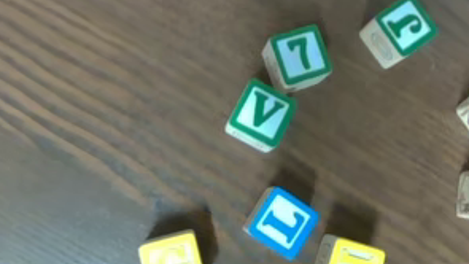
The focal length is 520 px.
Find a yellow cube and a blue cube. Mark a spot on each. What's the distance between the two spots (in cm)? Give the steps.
Yellow cube: at (170, 253), depth ≈ 27.3 cm
Blue cube: at (283, 221), depth ≈ 28.4 cm
Gap in the image plane ≈ 6.2 cm
Depth gap = 28.4 − 27.3 = 1.1 cm
Total distance = √(gap in the image plane² + depth gap²) = √(6.2² + 1.1²) = 6.3 cm
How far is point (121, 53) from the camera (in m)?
0.31
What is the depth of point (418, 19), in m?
0.31
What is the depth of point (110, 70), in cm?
30.8
